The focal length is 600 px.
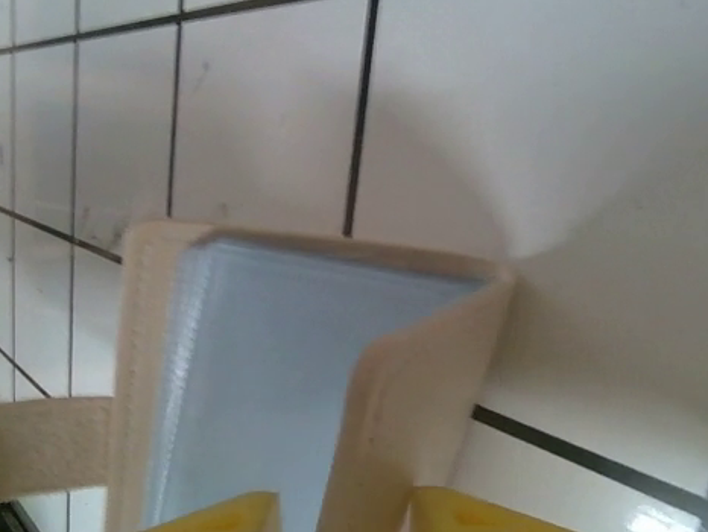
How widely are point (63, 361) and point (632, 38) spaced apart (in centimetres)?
31.5

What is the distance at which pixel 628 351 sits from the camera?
0.380ft

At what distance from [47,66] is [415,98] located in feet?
0.84

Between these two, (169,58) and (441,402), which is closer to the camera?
(441,402)

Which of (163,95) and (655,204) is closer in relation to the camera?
(655,204)

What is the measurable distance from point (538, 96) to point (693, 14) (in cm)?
3.0

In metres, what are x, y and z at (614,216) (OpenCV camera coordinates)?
(0.050, -0.009, 0.117)

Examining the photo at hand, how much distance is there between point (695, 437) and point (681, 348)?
16mm

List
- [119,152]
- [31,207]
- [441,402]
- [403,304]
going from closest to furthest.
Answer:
[441,402] < [403,304] < [119,152] < [31,207]

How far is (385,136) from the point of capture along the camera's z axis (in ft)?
0.51

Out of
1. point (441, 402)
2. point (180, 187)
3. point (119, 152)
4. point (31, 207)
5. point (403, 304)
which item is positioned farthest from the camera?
point (31, 207)

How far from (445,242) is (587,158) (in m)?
0.04

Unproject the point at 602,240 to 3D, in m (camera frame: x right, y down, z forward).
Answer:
(0.048, -0.005, 0.119)

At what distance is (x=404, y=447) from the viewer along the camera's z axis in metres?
0.09

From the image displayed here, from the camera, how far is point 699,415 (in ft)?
0.35

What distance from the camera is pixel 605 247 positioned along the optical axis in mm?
118

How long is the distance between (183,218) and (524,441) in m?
0.15

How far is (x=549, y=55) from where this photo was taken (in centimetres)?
12.6

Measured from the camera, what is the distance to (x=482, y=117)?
0.449ft

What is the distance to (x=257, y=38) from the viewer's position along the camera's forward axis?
193 millimetres

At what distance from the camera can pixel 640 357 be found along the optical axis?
11.4cm

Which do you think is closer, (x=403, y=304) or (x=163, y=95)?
(x=403, y=304)

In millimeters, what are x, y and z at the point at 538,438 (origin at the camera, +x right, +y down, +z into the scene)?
(40, 37, 129)
